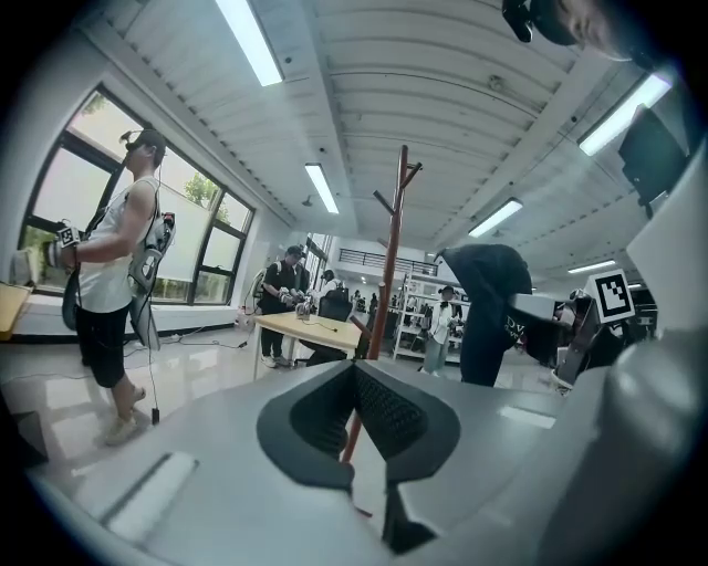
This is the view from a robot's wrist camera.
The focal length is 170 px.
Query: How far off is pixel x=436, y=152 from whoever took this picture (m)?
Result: The camera is 1.489 m from pixel x=436, y=152.
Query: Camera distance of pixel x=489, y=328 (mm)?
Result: I'd say 199 mm.
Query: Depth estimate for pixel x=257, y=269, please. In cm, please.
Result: Roughly 306.4 cm.
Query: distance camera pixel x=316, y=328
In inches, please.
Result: The camera is 61.7 in from pixel x=316, y=328.
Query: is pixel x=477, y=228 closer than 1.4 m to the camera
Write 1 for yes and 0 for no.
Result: 0
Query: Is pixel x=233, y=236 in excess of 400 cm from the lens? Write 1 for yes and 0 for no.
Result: 0
